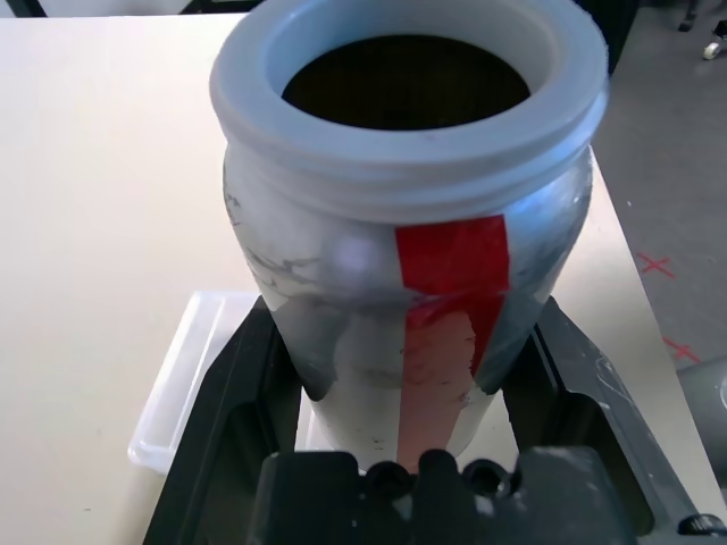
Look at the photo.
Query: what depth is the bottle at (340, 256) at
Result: 0.056 m.
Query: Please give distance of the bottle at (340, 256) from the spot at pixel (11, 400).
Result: 0.245 m or so.
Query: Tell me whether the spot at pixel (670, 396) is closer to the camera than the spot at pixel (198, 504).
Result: no
